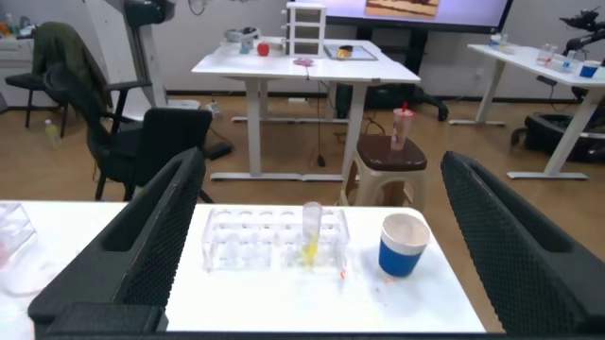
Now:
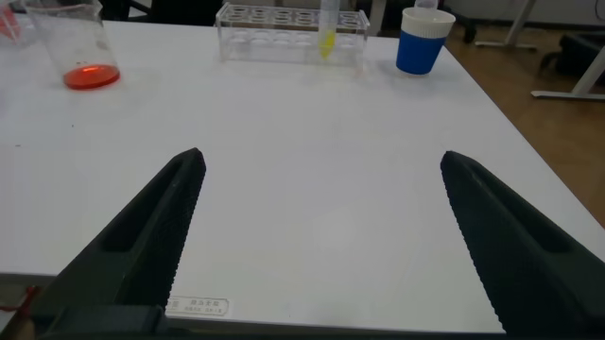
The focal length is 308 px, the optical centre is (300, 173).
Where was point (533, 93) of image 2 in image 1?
[509, 174]
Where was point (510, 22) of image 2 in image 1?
[477, 99]
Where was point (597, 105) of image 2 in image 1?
[570, 182]
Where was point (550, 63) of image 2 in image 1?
[520, 141]
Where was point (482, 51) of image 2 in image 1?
[456, 128]
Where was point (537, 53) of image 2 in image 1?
[506, 129]
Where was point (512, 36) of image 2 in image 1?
[482, 115]
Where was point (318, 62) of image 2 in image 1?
[302, 264]
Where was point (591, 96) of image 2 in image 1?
[563, 175]
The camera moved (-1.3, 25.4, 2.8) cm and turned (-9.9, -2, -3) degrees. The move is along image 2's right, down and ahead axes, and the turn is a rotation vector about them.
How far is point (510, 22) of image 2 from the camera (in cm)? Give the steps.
In image 1: (477, 99)
Lens distortion: small
With the camera's turn undone = (477, 99) rotated by (9.9, 2, 3) degrees = (508, 48)
Disparity in y = 48 − 22 = 26 px
Pixels from centre = 48 − 173 = -125 px
Depth = (focal length × move down − pixels from centre × move ahead) / disparity = (308 × 25.4 − (-125) × 2.8) / 26 = (7823.2 − (-350)) / 26 = 8173.2 / 26 = 314.4 cm
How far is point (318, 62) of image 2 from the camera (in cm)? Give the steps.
In image 1: (302, 264)
Lens distortion: small
With the camera's turn undone = (302, 264) rotated by (9.9, 2, 3) degrees = (309, 209)
Disparity in y = 209 − 62 = 147 px
Pixels from centre = 209 − 173 = 36 px
Depth = (focal length × move down − pixels from centre × move ahead) / disparity = (308 × 25.4 − 36 × 2.8) / 147 = (7823.2 − 100.8) / 147 = 7722.4 / 147 = 52.5 cm
